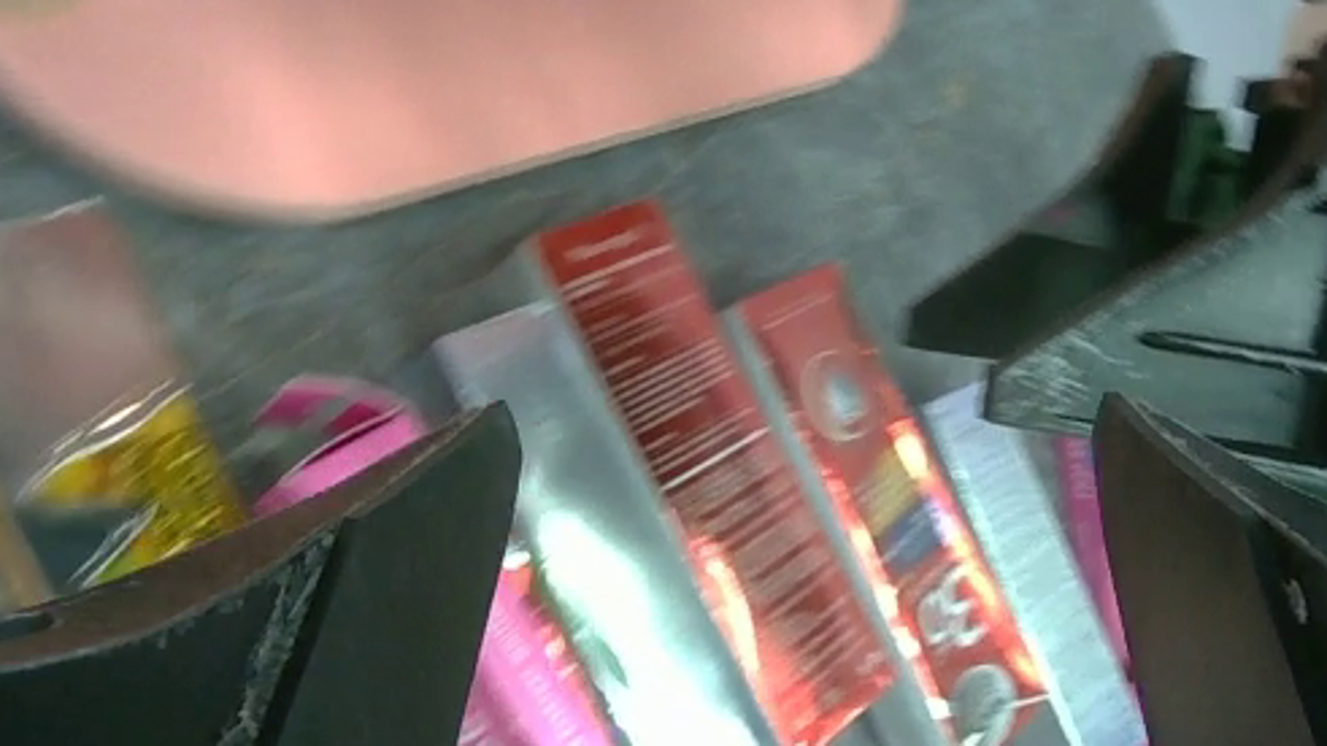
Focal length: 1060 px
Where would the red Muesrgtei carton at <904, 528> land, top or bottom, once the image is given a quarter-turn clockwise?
Bottom
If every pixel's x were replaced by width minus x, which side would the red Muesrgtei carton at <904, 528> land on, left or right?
Left
